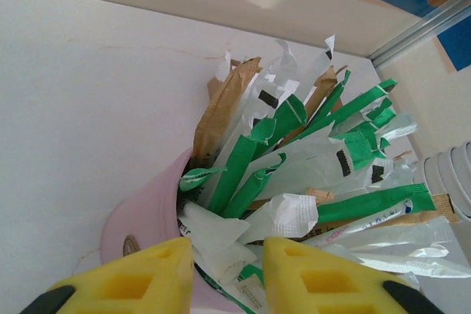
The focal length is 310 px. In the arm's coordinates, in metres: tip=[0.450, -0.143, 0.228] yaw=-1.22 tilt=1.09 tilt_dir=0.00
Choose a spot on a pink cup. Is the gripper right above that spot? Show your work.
Pink cup: at (141, 224)
Spot straight below the gripper: (87, 295)
Gap right in the image ~ 0.003 m
Gap up in the image ~ 0.031 m
Image right, in the arm's axes = (cos(yaw), sin(yaw)) = (cos(-1.22), sin(-1.22)) = (0.344, -0.939)
Image up, in the arm's axes = (-sin(yaw), cos(yaw)) = (0.939, 0.344)
Move = gap right * image right + gap up * image up = 0.003 * (0.344, -0.939) + 0.031 * (0.939, 0.344) = (0.030, 0.008) m
New position = tip + move = (0.450, -0.143) + (0.030, 0.008) = (0.480, -0.135) m
Length of the move = sqrt(0.030**2 + 0.008**2) = 0.031 m
Lined up (within 0.02 m)? 0.031 >= 0.02, so no
